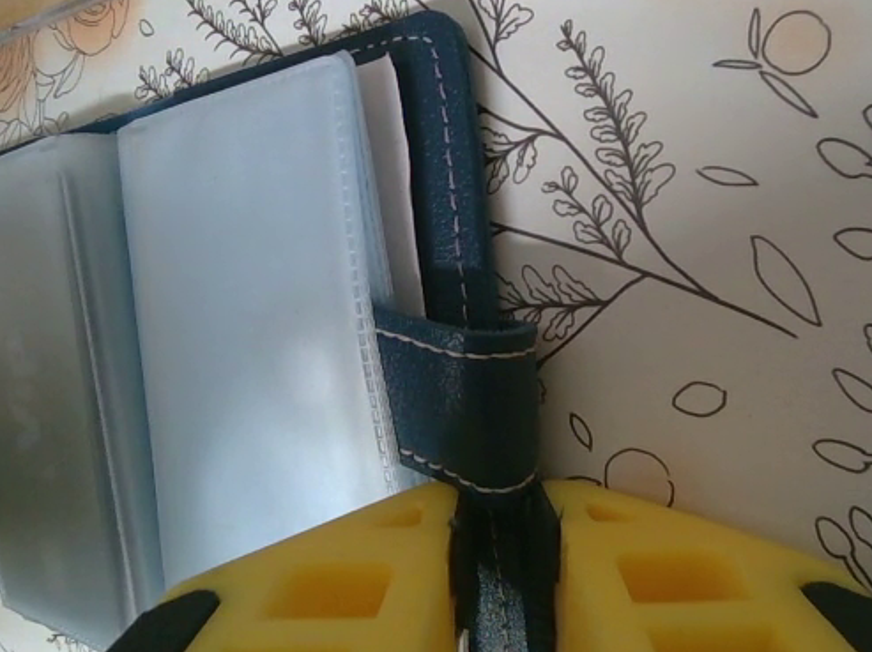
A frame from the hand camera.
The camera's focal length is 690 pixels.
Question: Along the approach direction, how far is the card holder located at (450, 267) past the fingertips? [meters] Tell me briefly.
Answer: About 0.010 m along the axis.

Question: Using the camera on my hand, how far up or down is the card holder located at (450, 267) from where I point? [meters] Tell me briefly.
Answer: Target offset 0.032 m up.

